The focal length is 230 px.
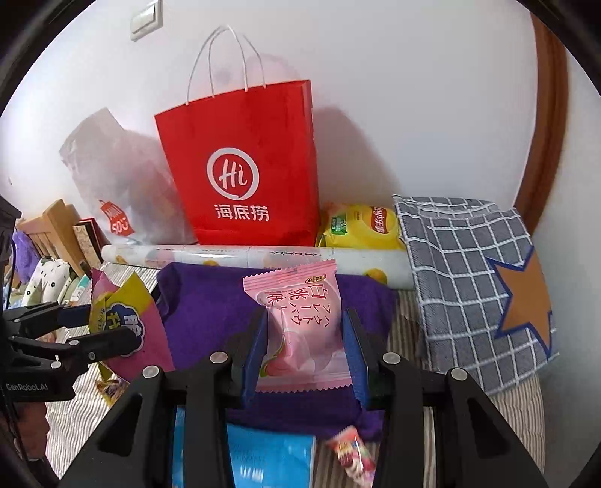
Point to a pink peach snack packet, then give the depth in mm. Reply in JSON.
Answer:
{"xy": [300, 323], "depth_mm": 107}

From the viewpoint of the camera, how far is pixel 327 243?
362 millimetres

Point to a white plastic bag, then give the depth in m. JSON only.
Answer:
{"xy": [124, 179], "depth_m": 0.292}

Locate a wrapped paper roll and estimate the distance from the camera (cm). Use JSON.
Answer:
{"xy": [244, 256], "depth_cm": 33.6}

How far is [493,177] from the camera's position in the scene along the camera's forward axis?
0.337 metres

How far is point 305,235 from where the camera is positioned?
1.176 feet

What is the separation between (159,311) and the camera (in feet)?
0.989

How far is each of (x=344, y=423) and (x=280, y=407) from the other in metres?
0.072

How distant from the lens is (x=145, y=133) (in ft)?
1.217

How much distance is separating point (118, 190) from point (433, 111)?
558 mm

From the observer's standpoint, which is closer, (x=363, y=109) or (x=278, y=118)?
(x=278, y=118)

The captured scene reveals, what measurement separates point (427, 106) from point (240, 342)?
421 mm

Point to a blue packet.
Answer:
(270, 458)

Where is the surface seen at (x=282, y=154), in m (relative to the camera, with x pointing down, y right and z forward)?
(-0.126, -0.029, 0.270)

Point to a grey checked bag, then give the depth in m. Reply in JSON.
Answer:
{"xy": [469, 270], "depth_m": 0.278}

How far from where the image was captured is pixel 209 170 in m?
0.304

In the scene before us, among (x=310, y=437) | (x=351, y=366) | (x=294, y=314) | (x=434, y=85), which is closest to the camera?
(x=351, y=366)

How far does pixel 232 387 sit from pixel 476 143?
490 millimetres

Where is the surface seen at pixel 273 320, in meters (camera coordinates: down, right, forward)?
(0.032, -0.016, 0.111)

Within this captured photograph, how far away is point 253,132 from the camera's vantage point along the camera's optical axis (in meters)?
0.254

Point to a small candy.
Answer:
[351,454]

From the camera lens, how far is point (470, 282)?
267 millimetres

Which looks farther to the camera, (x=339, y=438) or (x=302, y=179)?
(x=302, y=179)
